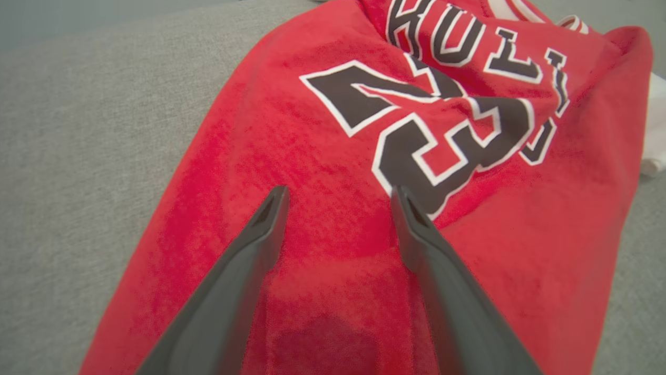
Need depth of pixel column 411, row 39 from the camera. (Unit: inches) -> About 6 inches.
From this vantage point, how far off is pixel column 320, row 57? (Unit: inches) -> About 5 inches.
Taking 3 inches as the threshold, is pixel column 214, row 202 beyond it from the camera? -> Yep.
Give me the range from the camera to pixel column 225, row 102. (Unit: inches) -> About 5 inches.
